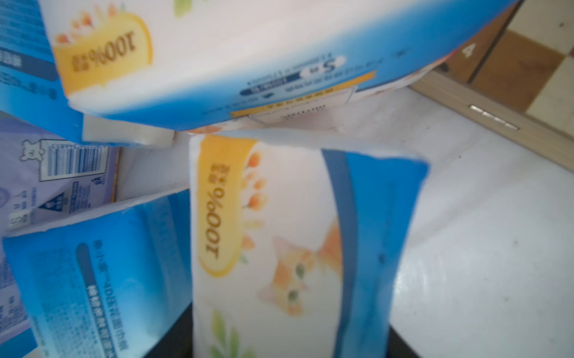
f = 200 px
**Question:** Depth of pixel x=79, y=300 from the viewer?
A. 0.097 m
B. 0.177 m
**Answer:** A. 0.097 m

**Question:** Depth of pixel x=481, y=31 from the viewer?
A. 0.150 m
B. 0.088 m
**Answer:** B. 0.088 m

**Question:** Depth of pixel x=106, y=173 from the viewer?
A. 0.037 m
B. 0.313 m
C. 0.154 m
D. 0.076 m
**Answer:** C. 0.154 m

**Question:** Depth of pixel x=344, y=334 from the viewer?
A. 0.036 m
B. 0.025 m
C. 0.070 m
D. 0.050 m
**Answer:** D. 0.050 m

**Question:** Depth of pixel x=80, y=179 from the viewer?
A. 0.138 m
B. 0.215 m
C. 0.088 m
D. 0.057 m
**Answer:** A. 0.138 m

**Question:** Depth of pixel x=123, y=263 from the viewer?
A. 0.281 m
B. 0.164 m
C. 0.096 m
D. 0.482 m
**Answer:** C. 0.096 m

